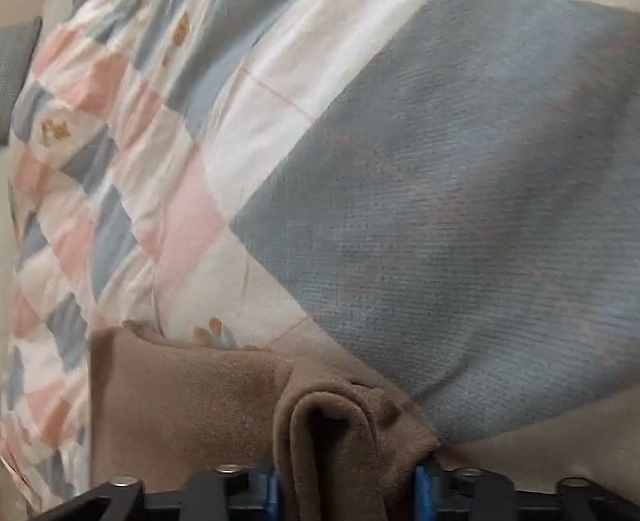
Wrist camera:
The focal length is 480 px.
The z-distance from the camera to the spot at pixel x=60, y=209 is seven hundred ninety-one millimetres.
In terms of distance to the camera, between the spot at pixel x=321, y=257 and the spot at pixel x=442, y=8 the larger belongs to the spot at pixel x=321, y=257.
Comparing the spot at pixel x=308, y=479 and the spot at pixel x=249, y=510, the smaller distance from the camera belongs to the spot at pixel x=249, y=510.
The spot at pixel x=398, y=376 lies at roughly one hundred forty-one millimetres from the camera.
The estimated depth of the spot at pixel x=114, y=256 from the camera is four hundred eighty-eight millimetres.
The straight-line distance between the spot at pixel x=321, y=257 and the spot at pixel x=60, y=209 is seven hundred eighty-five millimetres.
